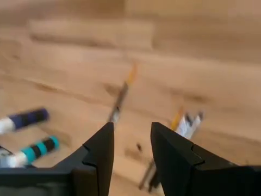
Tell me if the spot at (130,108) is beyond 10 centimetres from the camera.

yes

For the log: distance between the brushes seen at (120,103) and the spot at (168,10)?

about 15.5 centimetres

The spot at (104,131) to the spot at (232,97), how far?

about 19.4 centimetres

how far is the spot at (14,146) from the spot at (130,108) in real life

about 39.4 centimetres

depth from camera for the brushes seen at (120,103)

about 29.5 centimetres

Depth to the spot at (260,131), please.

about 21.7 centimetres

